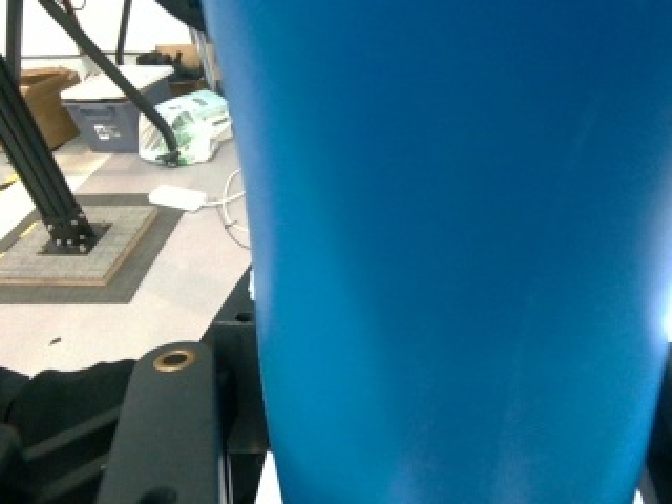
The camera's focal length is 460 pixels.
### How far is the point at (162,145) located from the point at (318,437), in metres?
I'd say 2.5 metres.

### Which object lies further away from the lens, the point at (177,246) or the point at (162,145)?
The point at (162,145), I'd say.

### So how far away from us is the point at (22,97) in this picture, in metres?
Estimated at 1.4 metres.

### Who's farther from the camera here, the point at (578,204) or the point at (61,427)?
Probably the point at (61,427).

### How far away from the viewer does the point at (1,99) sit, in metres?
I'd estimate 1.4 metres.

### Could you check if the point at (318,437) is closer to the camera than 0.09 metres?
Yes

